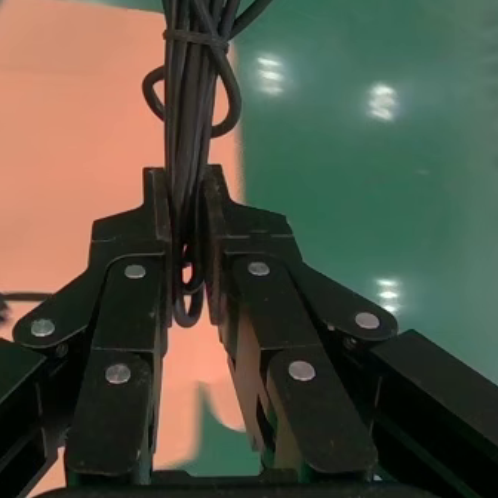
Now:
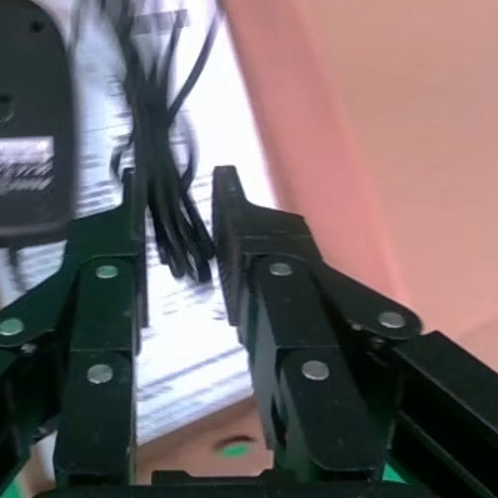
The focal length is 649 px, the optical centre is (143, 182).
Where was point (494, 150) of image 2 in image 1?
hidden
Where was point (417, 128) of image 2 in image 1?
[37, 270]
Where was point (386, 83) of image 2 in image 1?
[21, 231]
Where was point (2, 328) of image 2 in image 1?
on the gripper
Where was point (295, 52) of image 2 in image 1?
out of view
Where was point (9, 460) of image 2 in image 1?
on the gripper
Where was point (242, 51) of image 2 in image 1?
out of view
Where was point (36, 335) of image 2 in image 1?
on the gripper
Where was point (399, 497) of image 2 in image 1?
on the gripper
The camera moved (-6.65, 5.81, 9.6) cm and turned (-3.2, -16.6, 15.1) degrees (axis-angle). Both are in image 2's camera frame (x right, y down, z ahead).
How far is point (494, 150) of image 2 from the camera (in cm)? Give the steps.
Match in image 1: hidden, so can't triangulate
Depth ≈ 32.3 cm
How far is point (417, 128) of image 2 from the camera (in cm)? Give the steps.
Match in image 1: (37, 270)
Lens distortion: small
With the camera's turn undone = (37, 270) rotated by (3.2, 16.6, -15.1) degrees = (246, 233)
Shift in x = 246 - 417 = -171 px
Pixels from centre = 246 - 143 = 103 px
Depth = (focal length * move right - pixels from centre * move ahead) / shift = (649 * (-6.65) - 103 * 9.6) / (-171) = (-4315.85 - 988.8) / (-171) = -5304.65 / (-171) = 31.0 cm
